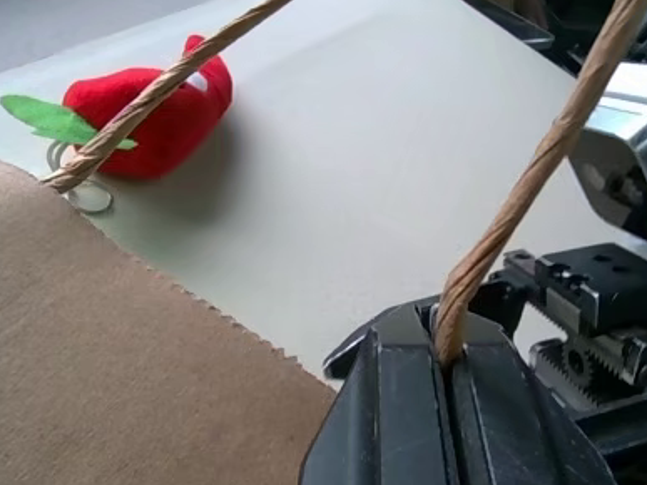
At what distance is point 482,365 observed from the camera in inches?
2.88

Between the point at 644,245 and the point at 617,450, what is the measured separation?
76 millimetres

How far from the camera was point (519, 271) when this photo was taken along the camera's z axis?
19.3 centimetres

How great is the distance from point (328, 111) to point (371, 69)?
0.071 m

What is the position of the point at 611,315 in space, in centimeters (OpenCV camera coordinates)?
(7.3, 1.8, 16.1)

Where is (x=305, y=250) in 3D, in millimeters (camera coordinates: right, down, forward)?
(-8, 4, 293)

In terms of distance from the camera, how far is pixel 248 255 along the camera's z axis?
0.908 ft

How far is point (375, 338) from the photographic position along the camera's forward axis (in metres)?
0.079

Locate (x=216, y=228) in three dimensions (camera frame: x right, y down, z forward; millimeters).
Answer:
(-44, -5, 280)

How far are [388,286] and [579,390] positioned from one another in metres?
0.126

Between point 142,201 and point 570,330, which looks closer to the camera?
point 570,330

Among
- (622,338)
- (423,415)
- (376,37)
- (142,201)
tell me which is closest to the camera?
(423,415)

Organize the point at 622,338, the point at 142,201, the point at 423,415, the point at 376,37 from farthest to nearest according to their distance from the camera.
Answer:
the point at 376,37 → the point at 142,201 → the point at 622,338 → the point at 423,415

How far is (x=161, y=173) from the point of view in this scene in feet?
0.972

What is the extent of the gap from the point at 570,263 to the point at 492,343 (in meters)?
0.113

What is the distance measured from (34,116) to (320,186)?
12.7 cm

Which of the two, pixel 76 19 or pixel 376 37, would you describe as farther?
pixel 376 37

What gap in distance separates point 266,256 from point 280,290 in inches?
0.70

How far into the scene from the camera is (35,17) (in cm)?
32.9

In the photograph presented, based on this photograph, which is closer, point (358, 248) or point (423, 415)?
point (423, 415)

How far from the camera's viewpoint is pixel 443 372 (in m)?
0.075

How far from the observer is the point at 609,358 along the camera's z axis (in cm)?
16.8

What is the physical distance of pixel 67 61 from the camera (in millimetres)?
313
